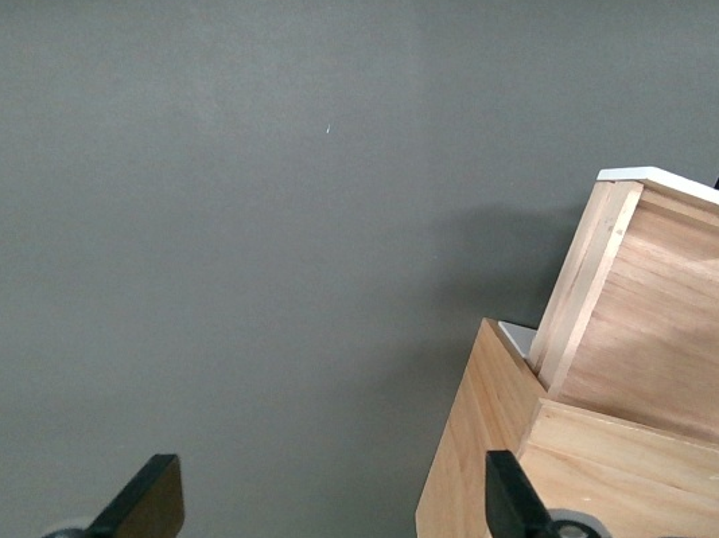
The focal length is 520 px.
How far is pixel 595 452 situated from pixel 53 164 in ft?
1.858

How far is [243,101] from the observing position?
52.3 cm

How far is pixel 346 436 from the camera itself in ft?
1.945

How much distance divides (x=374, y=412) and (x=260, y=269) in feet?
0.672

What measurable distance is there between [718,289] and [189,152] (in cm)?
49.7

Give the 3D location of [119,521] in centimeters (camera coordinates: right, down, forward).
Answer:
(-5.3, 5.6, 11.4)

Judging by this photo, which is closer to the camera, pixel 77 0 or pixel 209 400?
pixel 77 0

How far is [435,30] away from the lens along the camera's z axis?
0.503 metres

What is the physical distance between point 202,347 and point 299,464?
6.99 inches

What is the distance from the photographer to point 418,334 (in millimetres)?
565

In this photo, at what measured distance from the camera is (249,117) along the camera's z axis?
0.525 m

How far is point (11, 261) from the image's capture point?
0.565 meters

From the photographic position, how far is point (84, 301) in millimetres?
571

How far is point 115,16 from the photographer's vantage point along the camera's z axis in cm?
51.1

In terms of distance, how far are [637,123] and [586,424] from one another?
1.050ft

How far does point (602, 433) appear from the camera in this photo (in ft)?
1.161

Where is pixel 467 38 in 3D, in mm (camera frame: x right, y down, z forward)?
(104, -220, 503)

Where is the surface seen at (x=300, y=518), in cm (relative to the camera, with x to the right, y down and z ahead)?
(-7.1, 30.2, 61.8)

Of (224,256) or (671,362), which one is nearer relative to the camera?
(671,362)

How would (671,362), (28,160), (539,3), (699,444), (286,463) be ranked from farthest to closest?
(286,463) → (28,160) → (539,3) → (671,362) → (699,444)

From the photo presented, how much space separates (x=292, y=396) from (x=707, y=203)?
1.423ft

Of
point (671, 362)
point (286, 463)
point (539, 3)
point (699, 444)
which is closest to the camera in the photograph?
point (699, 444)

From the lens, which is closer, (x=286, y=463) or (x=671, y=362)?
(x=671, y=362)
